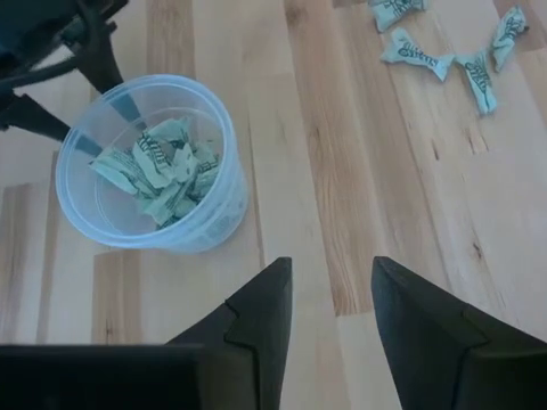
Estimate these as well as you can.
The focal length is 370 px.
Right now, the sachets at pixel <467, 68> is 25 centimeters from the gripper tips.
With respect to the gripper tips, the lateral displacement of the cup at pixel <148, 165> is 10 centimeters left.
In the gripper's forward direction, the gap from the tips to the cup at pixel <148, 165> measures 13 centimeters.
